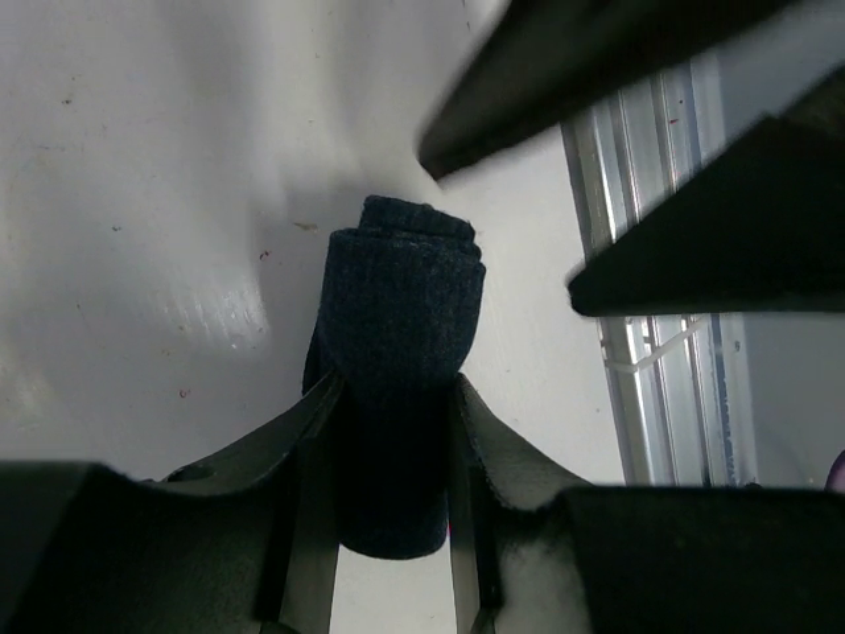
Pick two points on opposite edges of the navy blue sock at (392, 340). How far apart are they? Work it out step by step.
Real size: about 8.9 cm
Endpoints: (360, 552), (413, 203)
Apparent size = sqrt((413 - 360)^2 + (552 - 203)^2) = 353 px
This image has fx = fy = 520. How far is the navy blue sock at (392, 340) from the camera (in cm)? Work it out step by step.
Depth = focal length * real size / apparent size = 520 * 8.9 / 353 = 13.1 cm
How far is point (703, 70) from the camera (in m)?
0.235
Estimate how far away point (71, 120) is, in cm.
11.6
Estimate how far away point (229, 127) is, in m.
0.134
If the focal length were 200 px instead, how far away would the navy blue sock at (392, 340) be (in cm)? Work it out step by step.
Depth = focal length * real size / apparent size = 200 * 8.9 / 353 = 5.0 cm
